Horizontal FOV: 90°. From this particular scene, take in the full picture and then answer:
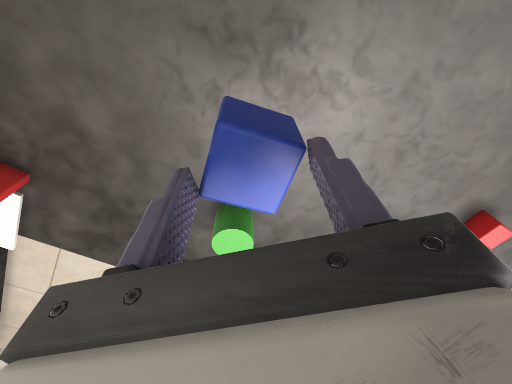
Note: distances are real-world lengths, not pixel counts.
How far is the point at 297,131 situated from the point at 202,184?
63 millimetres

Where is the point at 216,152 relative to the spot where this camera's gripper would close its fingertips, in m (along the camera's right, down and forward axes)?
(-0.017, -0.006, -0.016)

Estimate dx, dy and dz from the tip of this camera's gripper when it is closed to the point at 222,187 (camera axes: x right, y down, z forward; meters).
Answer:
(-0.016, 0.012, -0.004)

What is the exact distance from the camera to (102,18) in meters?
0.27

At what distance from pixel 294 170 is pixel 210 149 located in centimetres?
4.7

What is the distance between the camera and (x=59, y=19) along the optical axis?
26.4cm

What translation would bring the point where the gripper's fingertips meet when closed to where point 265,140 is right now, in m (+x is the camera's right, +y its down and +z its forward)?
(0.008, -0.012, -0.019)

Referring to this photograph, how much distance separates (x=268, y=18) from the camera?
0.27 metres

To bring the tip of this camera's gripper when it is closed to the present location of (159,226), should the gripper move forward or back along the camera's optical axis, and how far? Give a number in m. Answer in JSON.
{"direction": "back", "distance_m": 0.044}

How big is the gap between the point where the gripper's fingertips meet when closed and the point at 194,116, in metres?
0.20

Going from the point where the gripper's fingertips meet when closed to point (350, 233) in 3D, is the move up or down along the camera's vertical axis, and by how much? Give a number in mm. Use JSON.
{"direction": "down", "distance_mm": 25}

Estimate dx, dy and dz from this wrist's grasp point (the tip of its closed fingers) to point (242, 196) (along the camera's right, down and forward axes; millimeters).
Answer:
(-5, 17, 0)

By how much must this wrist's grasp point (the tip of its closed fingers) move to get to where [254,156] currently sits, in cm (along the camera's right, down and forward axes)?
(0.3, -0.5, -1.4)

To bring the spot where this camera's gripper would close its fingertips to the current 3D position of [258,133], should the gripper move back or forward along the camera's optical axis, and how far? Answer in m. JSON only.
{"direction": "back", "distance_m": 0.021}

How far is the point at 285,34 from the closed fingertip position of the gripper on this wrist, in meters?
0.20

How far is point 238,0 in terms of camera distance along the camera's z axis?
0.852 feet

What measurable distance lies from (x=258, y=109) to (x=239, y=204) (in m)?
0.06

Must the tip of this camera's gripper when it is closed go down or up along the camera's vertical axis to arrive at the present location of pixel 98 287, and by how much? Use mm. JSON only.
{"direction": "down", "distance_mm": 40}

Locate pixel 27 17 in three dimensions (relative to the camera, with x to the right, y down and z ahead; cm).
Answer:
(-23.3, -17.8, 26.3)

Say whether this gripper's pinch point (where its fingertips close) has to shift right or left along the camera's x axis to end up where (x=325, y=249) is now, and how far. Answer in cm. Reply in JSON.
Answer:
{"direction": "right", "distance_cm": 2.0}
